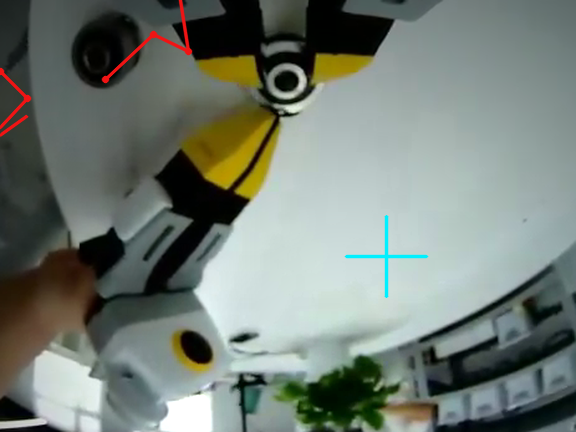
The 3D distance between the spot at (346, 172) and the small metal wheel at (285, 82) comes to 0.10 meters.
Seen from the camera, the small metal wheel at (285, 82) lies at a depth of 0.12 meters.
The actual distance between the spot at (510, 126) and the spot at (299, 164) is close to 0.19 meters.
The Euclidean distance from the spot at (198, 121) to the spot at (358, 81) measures 0.10 meters.
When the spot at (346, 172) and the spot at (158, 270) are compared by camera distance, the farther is the spot at (346, 172).
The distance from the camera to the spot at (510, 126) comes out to 0.16 meters.
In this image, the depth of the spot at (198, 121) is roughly 0.15 meters.
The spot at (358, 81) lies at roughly 0.14 meters from the camera.
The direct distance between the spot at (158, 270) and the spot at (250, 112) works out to 0.10 meters.
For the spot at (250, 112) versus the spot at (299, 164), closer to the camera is the spot at (250, 112).
